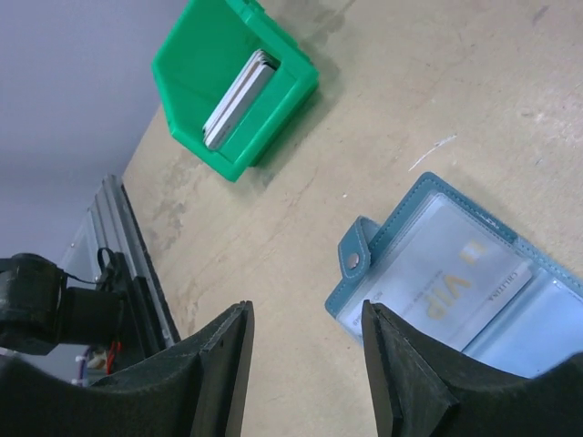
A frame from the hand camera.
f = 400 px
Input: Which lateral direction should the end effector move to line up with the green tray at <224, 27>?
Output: left
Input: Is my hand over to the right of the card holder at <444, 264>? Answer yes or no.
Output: no
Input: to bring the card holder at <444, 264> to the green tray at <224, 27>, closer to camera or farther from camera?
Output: farther
